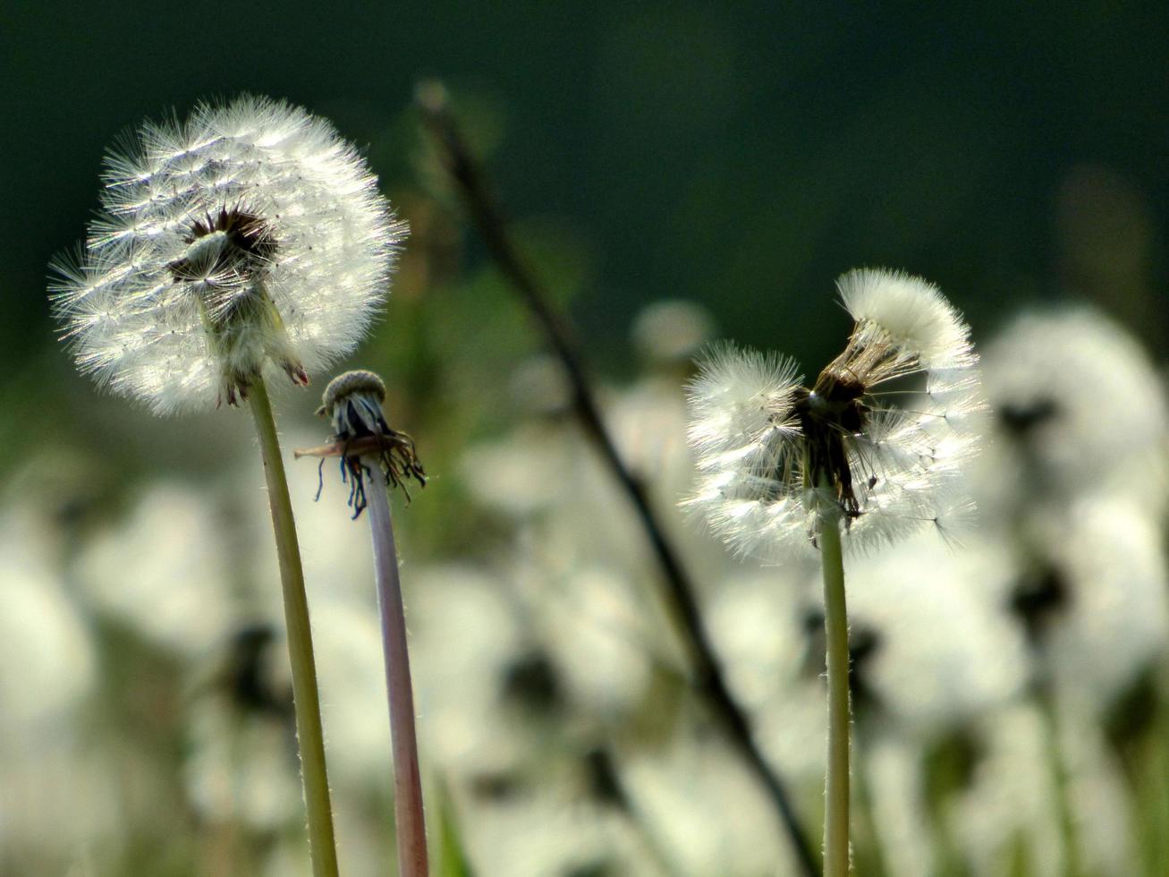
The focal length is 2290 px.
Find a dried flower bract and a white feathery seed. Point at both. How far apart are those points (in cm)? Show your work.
Dried flower bract: pixel (365, 437), depth ~ 28.1 cm
White feathery seed: pixel (225, 258), depth ~ 29.2 cm
Difference across the image ~ 3.0 cm
Depth difference = 29.2 - 28.1 = 1.1 cm
Distance = sqrt(difference across the image**2 + depth difference**2) = sqrt(3.0**2 + 1.1**2) = 3.2 cm
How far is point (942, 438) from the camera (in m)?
0.29
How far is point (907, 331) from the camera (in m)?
0.28
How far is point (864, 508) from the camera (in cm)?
28.5
